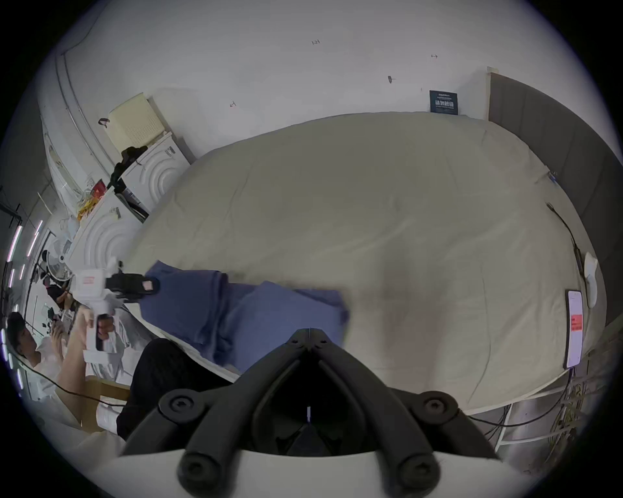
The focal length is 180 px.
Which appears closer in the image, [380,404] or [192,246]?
[380,404]

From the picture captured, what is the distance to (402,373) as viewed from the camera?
0.193 m

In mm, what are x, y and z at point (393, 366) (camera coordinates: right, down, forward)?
(111, 159, 202)

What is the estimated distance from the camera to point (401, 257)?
0.288 metres

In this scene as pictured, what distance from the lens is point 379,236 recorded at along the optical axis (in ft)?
1.062

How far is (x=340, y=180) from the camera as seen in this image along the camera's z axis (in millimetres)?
450

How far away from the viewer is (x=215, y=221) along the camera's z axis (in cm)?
51.3

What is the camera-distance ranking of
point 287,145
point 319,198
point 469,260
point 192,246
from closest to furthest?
point 469,260
point 319,198
point 192,246
point 287,145

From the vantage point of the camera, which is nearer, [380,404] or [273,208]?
[380,404]

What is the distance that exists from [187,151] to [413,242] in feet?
6.083

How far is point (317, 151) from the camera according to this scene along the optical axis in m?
0.589

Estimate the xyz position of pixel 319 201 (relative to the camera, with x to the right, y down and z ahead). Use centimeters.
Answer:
(1.9, -11.3, 42.3)

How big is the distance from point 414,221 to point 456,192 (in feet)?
0.489

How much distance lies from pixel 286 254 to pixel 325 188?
0.203 meters

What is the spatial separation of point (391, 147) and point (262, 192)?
43.0 cm

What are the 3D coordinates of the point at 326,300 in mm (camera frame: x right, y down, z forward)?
(23, 79, 277)

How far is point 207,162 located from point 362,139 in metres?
0.964

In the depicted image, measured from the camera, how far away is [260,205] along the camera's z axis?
0.483 meters

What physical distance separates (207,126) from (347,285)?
4.993 ft

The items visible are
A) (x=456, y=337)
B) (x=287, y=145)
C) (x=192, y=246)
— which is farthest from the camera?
(x=287, y=145)

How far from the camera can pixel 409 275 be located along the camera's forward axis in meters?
0.267

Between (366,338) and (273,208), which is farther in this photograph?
(273,208)

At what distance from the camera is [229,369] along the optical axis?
0.934 ft
